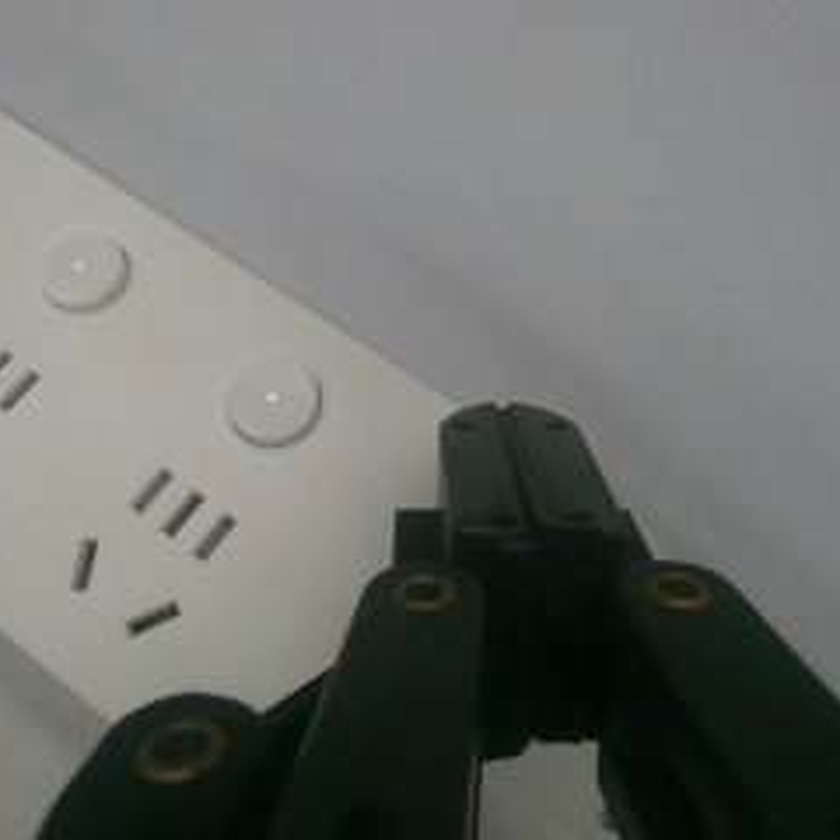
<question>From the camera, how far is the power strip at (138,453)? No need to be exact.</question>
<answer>12 cm.</answer>
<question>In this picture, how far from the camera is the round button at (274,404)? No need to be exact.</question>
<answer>12 cm.</answer>
